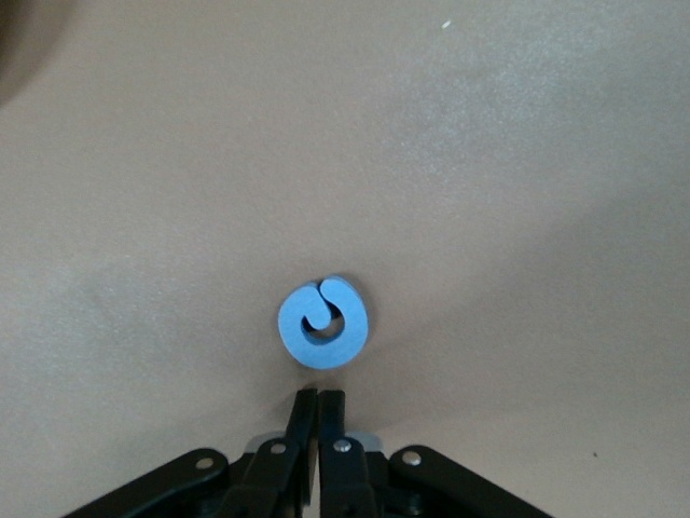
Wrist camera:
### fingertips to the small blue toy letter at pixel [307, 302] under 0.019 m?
No.

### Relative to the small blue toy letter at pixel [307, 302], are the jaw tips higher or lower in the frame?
Lower.

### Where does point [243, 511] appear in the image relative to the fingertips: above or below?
Below.

